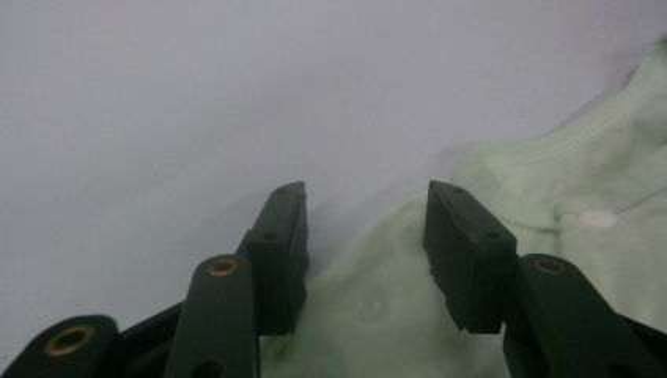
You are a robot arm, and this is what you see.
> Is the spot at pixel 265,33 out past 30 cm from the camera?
no
